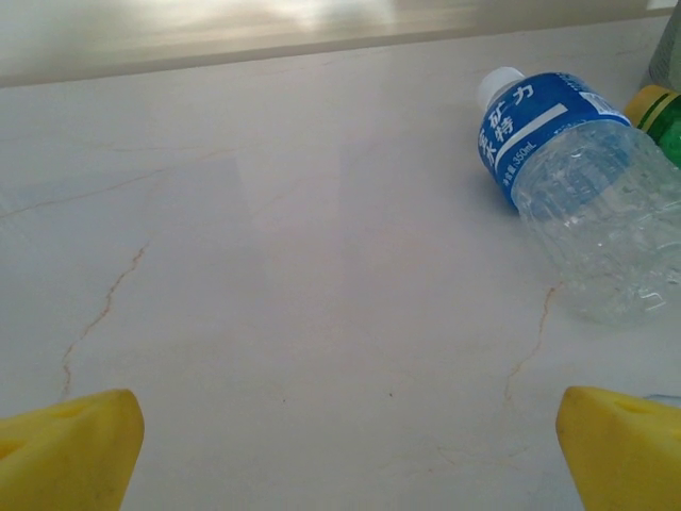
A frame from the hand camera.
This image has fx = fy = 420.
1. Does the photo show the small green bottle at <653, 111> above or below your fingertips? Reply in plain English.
In the photo, the small green bottle at <653, 111> is above the fingertips.
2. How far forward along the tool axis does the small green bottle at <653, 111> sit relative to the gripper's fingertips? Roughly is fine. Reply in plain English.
Around 7 inches forward.
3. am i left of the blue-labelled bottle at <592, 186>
yes
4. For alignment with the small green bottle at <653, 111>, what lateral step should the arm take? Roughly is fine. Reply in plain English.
7 inches to the right, roughly.
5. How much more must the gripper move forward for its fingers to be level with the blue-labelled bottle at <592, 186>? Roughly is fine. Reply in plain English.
5 inches more.
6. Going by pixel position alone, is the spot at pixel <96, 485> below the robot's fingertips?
Yes.
